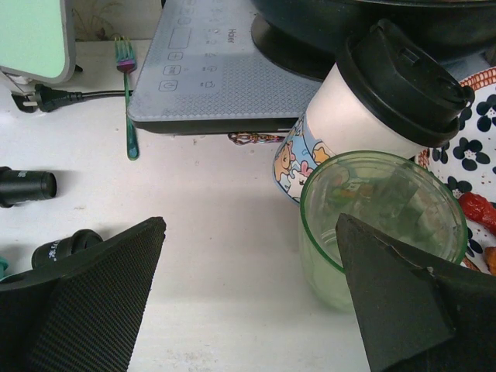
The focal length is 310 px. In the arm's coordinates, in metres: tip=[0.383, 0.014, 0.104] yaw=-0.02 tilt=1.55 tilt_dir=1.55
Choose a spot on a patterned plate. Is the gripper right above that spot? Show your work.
Patterned plate: pixel (463, 164)
Going straight down, the gripper lands at: (249, 293)
Offset right in the picture: about 0.170 m
Offset up in the picture: about 0.083 m
Picture right, in the arm's axes = (cos(yaw), sin(yaw)) = (cos(-0.02), sin(-0.02)) = (1.000, -0.020)
Picture up, in the arm's axes = (-sin(yaw), cos(yaw)) = (0.020, 1.000)
Move = offset right * picture right + offset up * picture up = 0.170 * (1.000, -0.020) + 0.083 * (0.020, 1.000) = (0.172, 0.080) m
Goal = tip + move = (0.383, 0.014) + (0.172, 0.080) = (0.555, 0.094) m
Length of the move = sqrt(0.172^2 + 0.080^2) = 0.190 m
Lined up (within 0.02 m)? 0.190 >= 0.02, so no
